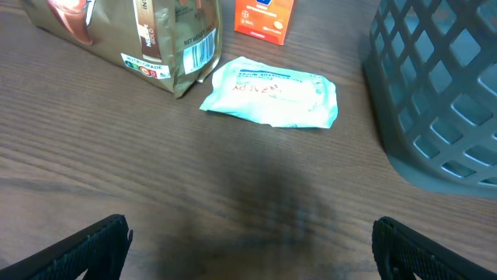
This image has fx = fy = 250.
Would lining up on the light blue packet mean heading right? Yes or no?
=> yes
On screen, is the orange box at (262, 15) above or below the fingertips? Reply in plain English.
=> The orange box at (262, 15) appears above the fingertips in the 2D image.
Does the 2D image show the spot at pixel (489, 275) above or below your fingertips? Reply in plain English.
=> The spot at pixel (489, 275) appears below the fingertips in the 2D image.
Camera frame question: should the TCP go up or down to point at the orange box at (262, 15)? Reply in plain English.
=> I'd say up.
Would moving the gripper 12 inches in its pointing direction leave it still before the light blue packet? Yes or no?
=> no
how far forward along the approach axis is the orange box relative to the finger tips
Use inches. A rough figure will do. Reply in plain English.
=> Around 10 inches forward.
